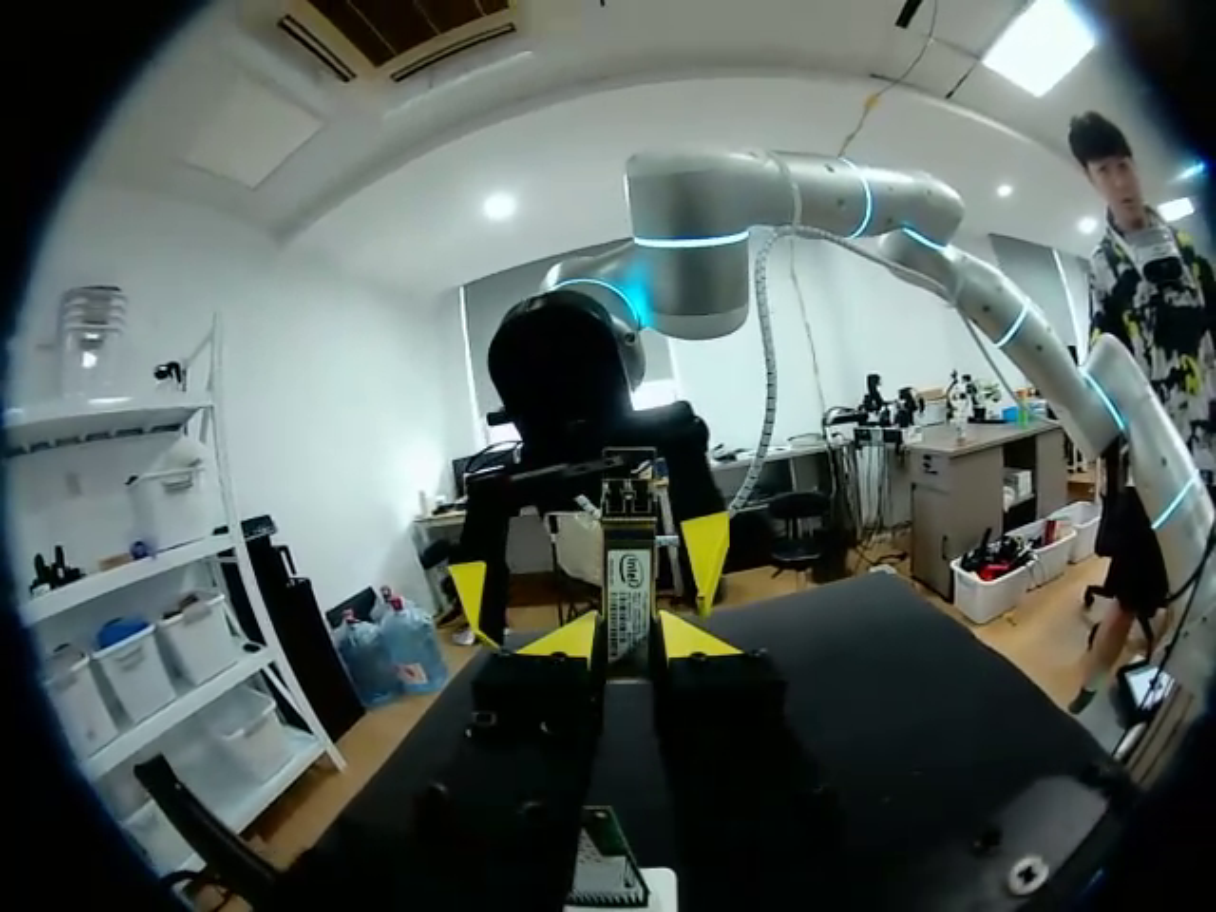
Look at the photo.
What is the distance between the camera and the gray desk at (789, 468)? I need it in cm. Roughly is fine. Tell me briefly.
252 centimeters, roughly.

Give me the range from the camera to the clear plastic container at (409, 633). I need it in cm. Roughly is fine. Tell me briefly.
157 centimeters or so.

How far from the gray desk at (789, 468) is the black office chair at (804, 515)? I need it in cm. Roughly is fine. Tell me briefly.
Best guess: 72 centimeters.

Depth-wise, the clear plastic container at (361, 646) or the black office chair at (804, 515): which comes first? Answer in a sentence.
The clear plastic container is closer to the camera.

